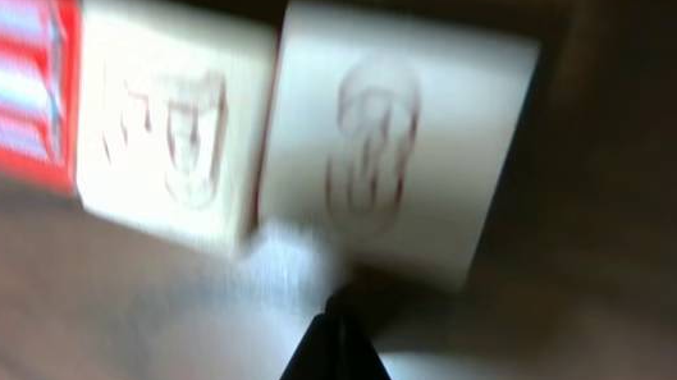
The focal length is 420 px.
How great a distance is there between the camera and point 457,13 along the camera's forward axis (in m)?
0.073

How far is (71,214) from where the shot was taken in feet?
0.343

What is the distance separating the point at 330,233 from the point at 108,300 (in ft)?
0.267

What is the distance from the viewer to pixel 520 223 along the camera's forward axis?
3.16 inches

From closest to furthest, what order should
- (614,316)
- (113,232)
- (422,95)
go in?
(422,95)
(614,316)
(113,232)

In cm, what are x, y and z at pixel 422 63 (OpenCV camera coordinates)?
(1.0, -1.6, 5.2)

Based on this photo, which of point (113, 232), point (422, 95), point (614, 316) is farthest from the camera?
point (113, 232)

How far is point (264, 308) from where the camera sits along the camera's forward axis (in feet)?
0.324

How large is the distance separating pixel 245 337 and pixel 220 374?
0.048 ft

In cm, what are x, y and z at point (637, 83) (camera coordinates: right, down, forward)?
(5.0, -1.8, 7.0)

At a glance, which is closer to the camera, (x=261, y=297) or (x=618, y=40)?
(x=618, y=40)

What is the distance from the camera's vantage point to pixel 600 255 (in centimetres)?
7.9

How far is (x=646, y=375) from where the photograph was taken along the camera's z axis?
0.271 ft

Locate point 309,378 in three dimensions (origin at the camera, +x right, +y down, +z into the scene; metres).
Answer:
(-0.005, 0.029, 0.064)

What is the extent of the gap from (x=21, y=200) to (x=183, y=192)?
7.7cm

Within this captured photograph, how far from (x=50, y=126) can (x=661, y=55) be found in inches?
3.86

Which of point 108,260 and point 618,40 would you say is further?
point 108,260

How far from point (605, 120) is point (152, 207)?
7.7 cm

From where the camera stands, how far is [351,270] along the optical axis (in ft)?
0.299

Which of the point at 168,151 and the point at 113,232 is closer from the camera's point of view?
the point at 168,151

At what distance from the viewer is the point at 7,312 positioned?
4.71 inches

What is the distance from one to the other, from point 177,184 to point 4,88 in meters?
0.031

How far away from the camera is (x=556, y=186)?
3.04 inches
